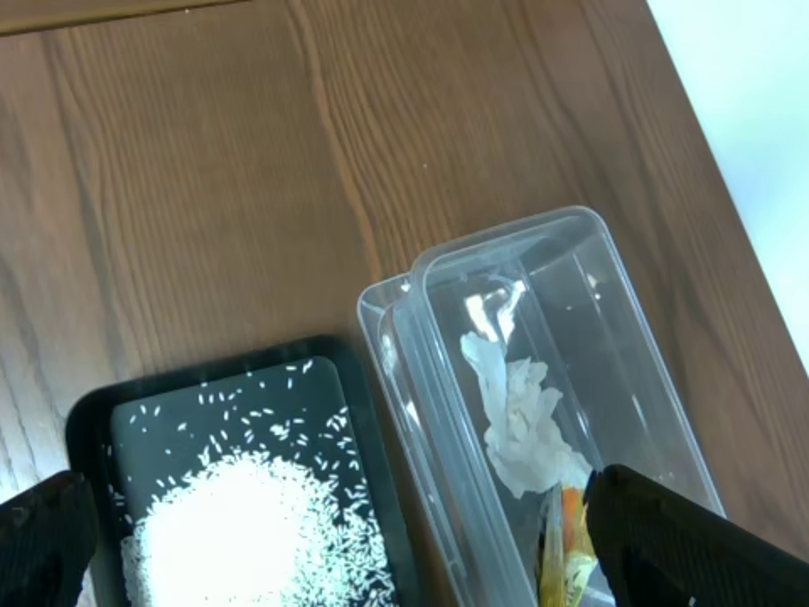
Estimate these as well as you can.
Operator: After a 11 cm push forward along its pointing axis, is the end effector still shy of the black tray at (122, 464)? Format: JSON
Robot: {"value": true}
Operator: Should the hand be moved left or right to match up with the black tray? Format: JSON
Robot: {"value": "left"}
